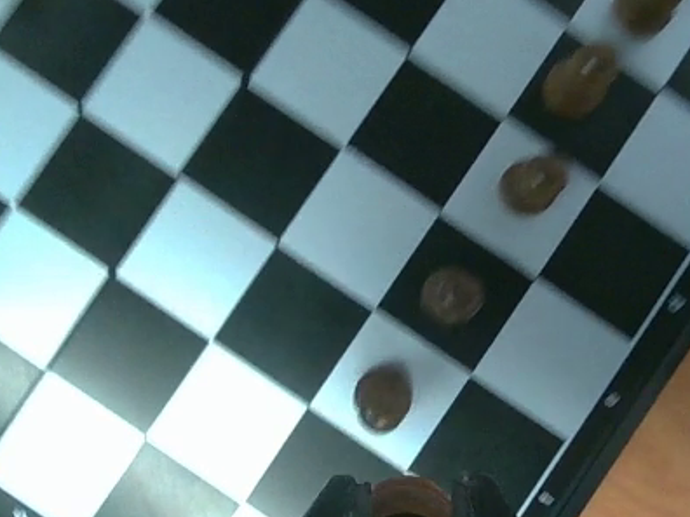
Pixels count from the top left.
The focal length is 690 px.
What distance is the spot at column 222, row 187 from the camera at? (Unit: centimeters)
18.8

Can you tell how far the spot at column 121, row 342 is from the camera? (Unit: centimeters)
18.9

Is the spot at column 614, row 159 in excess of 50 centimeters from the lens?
No

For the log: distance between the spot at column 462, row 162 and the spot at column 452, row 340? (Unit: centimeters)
4.8

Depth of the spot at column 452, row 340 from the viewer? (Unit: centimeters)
18.3

